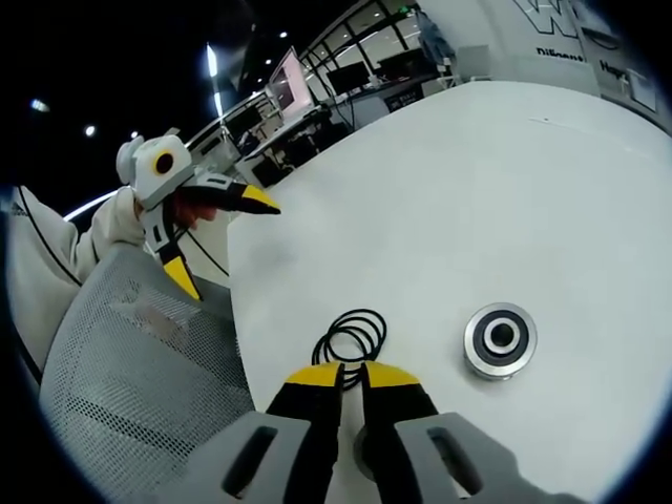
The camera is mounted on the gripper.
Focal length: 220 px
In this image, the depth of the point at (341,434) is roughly 4.0 in.
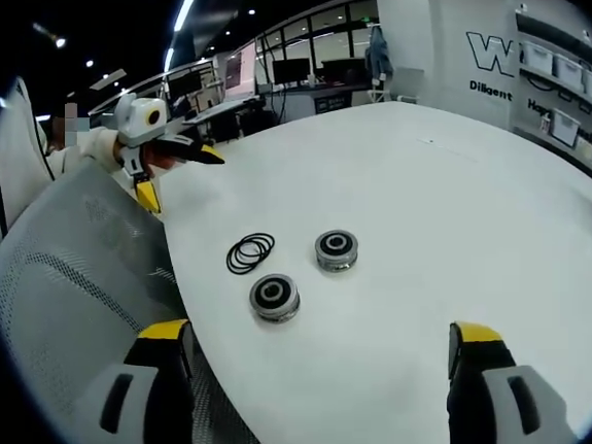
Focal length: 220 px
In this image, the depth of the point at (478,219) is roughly 8.3 in.
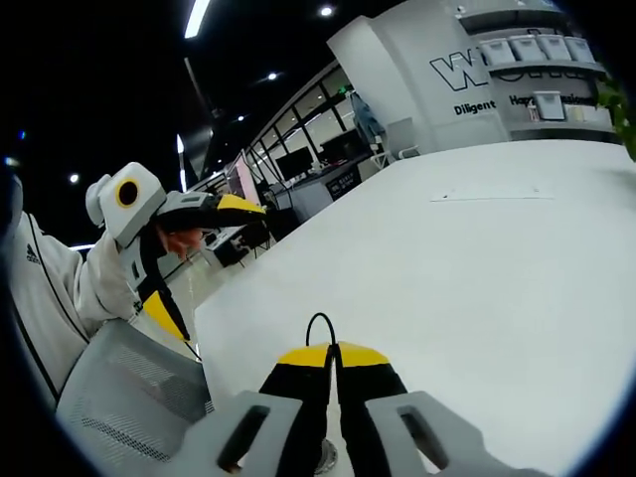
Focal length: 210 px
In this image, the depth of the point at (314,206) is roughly 97.6 in.
